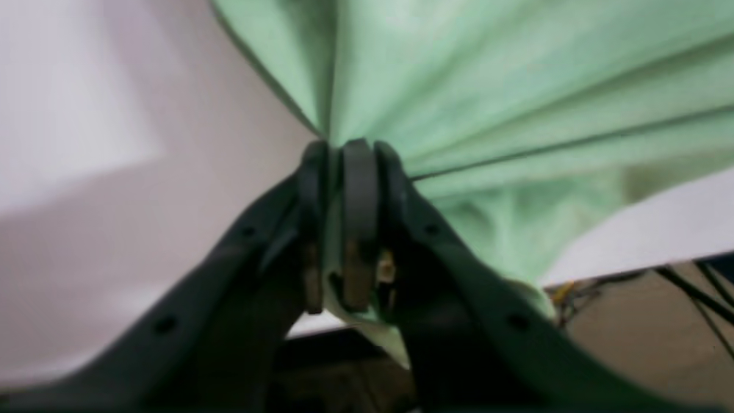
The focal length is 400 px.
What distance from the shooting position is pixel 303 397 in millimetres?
623

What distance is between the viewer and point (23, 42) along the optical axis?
15.6 centimetres

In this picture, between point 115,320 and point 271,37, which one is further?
point 115,320

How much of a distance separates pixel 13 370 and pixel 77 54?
0.198 m

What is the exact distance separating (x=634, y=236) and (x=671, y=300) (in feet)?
3.755

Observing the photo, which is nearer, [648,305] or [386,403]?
[386,403]

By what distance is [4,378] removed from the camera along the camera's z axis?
0.232 m

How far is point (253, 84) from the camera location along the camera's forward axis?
16.3cm

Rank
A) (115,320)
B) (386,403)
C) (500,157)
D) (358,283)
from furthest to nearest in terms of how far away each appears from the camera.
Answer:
(386,403) → (115,320) → (500,157) → (358,283)

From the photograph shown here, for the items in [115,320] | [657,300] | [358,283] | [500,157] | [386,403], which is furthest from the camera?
[657,300]

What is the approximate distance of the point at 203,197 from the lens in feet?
0.596

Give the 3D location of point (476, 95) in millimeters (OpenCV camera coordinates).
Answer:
(36, -38, 135)

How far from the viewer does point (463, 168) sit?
0.473 ft

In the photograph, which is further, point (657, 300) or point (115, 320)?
point (657, 300)

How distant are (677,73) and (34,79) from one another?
250mm

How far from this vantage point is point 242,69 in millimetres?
160

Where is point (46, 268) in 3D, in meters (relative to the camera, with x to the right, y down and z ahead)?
(-0.167, 0.032, 0.199)

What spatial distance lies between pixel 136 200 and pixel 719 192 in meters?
0.256

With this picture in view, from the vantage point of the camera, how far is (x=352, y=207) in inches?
3.57

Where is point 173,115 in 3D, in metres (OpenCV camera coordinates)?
(-0.084, -0.040, 0.168)

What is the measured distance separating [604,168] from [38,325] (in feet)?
0.951

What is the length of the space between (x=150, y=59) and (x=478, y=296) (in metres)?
0.160

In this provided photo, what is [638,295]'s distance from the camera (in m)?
1.076
